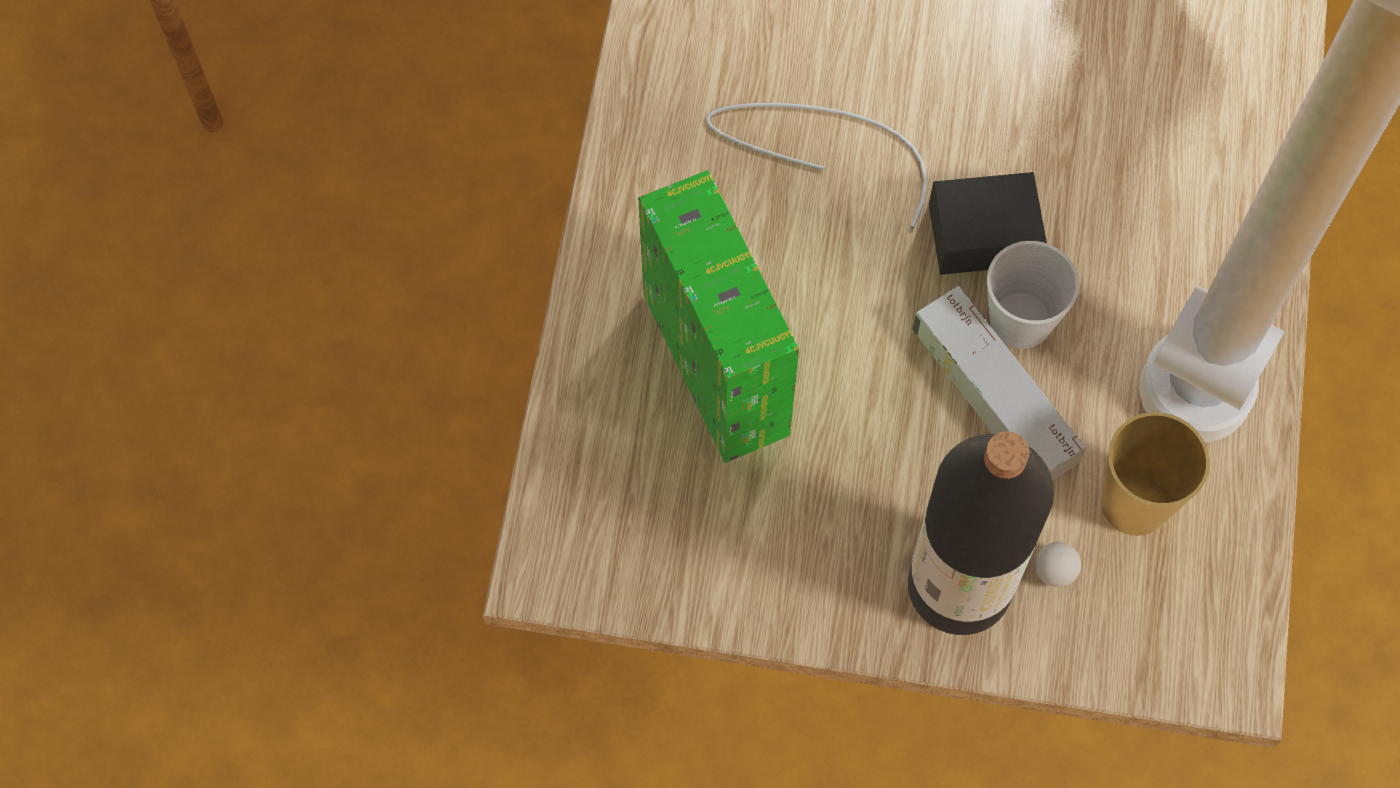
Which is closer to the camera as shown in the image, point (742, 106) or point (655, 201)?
point (655, 201)

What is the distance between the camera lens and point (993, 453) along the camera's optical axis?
155.6cm

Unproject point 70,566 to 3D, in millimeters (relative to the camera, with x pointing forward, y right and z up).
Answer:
(2624, -751, -206)

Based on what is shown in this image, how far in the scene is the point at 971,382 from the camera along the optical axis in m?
1.87

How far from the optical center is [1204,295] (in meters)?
1.81

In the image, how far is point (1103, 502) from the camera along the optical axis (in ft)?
6.08

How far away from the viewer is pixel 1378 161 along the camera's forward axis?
2.83 m

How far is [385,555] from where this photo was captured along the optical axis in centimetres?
263.0

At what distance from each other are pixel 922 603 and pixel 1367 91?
0.60 meters

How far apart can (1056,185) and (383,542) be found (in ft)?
3.35

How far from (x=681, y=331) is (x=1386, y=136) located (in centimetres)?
139.1

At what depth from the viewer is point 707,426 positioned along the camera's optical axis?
74.61 inches

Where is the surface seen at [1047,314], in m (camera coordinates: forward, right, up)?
(1.935, 0.306, 0.070)

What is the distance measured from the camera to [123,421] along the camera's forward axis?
2.70 m

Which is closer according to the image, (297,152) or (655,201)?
(655,201)

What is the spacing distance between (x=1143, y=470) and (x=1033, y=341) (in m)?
0.15

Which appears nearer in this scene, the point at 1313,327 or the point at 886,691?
the point at 886,691
